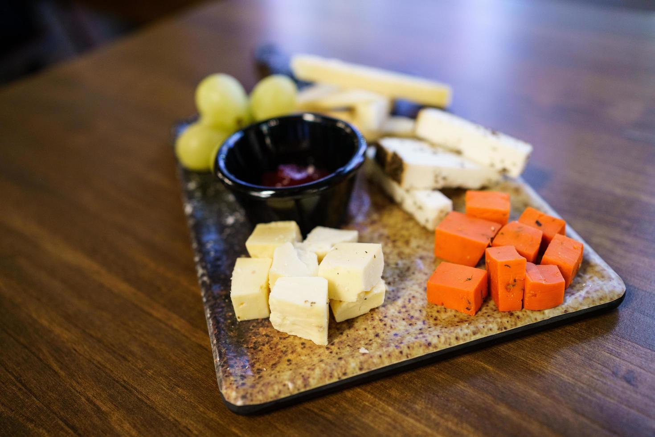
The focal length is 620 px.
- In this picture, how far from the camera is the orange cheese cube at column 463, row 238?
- 22.5 centimeters
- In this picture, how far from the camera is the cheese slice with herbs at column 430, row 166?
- 25.5 centimeters
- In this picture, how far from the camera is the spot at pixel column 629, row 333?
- 20.7 centimeters
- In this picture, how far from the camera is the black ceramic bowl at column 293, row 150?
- 27.9 centimeters
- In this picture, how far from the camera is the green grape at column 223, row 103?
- 29.3 centimeters
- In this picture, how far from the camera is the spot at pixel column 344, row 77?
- 32.4 centimeters
